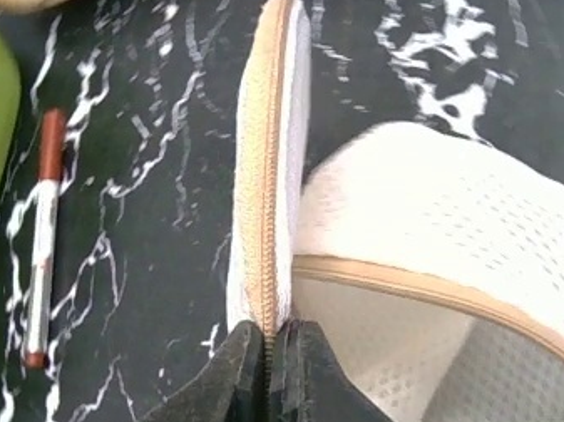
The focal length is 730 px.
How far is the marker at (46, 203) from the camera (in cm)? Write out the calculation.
Physical span ≈ 14.4 cm
Edges: (34, 367), (54, 109)
Span in the image = √((54 - 34)² + (367 - 109)²) = 259 px
Distance from the camera = focal length · physical span / span in the image = 730 · 14.4 / 259 = 40.6 cm
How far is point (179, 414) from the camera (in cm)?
9.4
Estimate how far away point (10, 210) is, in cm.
41.7
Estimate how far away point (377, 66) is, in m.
0.323
